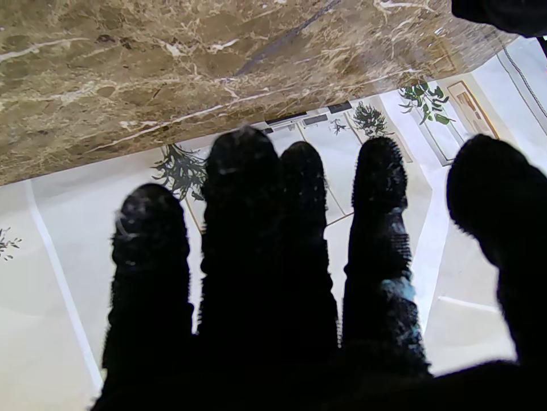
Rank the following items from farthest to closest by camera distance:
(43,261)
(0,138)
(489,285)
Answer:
1. (489,285)
2. (43,261)
3. (0,138)

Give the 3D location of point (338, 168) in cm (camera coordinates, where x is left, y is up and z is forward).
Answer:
(-12.3, 7.0, 58.2)

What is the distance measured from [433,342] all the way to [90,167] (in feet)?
2.004

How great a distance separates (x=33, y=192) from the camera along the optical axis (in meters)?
0.411

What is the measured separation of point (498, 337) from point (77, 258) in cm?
70.6

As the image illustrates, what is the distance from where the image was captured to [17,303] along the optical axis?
14.66 inches

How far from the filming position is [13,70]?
0.252 meters

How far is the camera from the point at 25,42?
0.234 m

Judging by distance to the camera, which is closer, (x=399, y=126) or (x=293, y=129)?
(x=293, y=129)

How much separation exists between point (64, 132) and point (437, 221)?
63.6cm

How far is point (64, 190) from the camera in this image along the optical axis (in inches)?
16.51

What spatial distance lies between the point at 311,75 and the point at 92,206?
1.153 ft

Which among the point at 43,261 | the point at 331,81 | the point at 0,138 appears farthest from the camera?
the point at 331,81

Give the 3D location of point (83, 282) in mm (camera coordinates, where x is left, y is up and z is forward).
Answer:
(236, -95, 395)

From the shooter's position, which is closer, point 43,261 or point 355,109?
point 43,261

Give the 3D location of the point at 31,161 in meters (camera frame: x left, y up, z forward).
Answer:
(0.290, 0.053, 0.379)

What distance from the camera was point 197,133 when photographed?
47.6 centimetres

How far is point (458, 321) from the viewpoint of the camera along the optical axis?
553 mm

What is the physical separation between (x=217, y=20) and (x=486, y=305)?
0.655 meters

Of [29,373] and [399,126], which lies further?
[399,126]

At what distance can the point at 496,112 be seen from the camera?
2.553ft

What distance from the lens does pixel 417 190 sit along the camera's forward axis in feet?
2.067

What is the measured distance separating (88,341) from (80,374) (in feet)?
0.115
